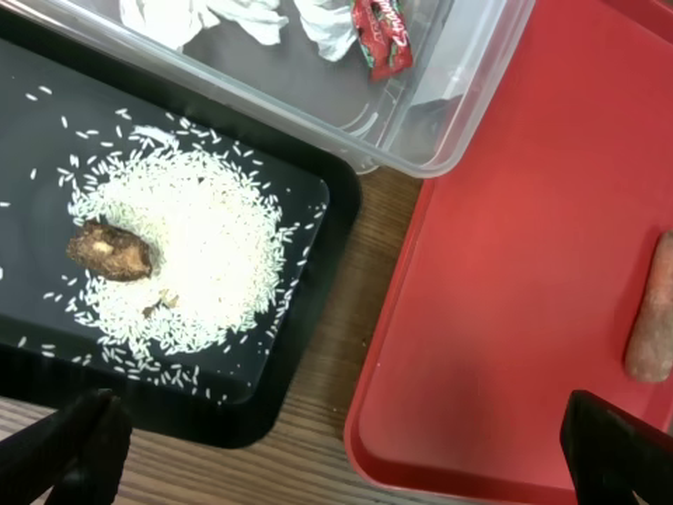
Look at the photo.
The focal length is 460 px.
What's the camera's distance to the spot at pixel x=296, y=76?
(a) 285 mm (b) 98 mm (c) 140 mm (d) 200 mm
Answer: (a) 285 mm
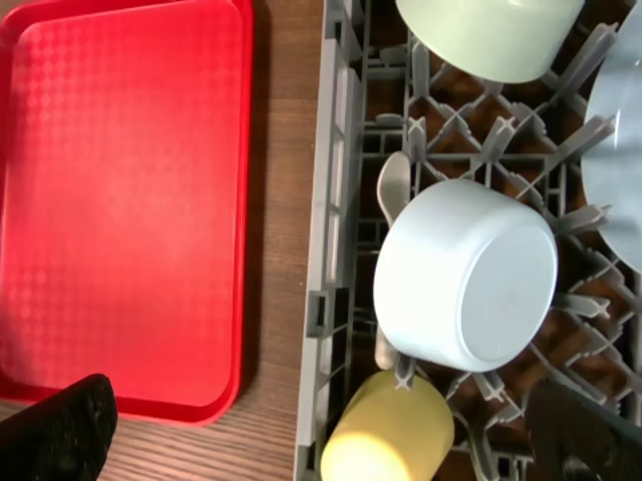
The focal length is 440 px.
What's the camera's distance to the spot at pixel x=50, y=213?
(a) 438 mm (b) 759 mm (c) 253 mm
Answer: (a) 438 mm
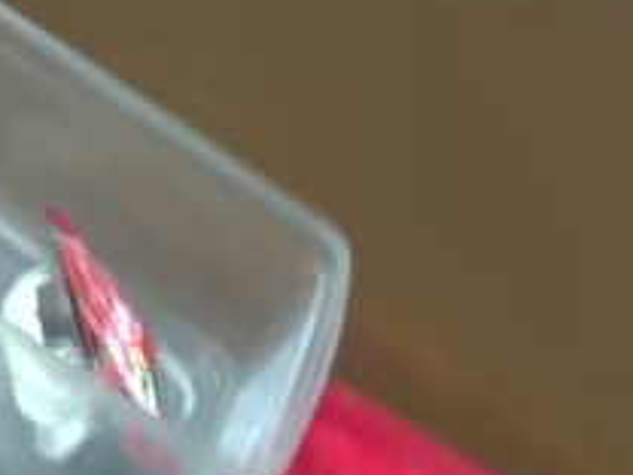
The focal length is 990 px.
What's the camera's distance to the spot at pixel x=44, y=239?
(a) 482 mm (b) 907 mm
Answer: (a) 482 mm
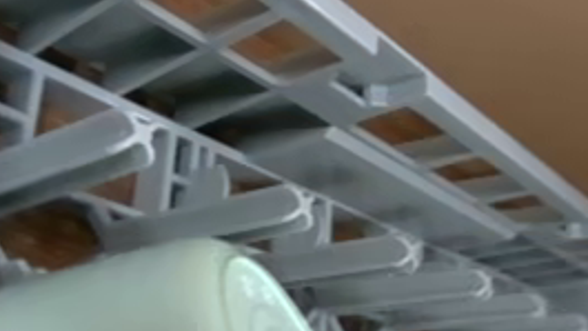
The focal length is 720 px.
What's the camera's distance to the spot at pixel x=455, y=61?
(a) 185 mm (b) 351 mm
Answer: (b) 351 mm
